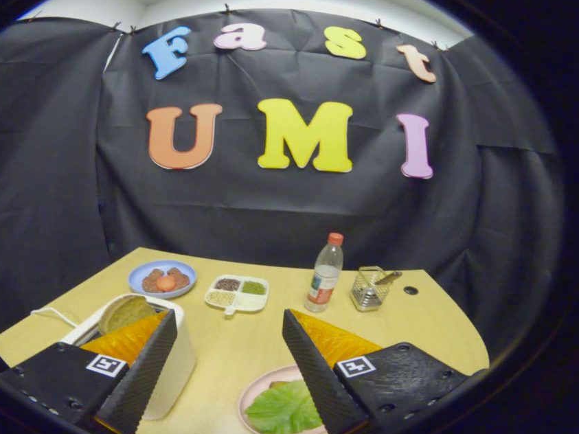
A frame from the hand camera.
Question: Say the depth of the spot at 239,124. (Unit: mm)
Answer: around 748mm

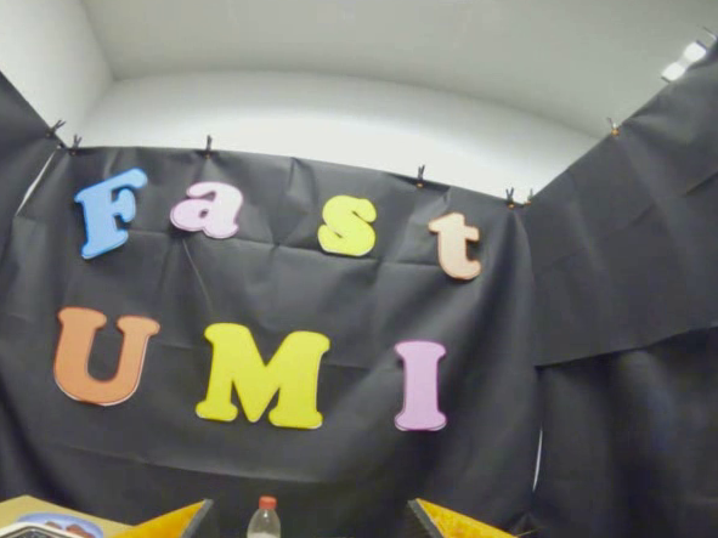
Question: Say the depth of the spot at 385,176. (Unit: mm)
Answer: around 1480mm

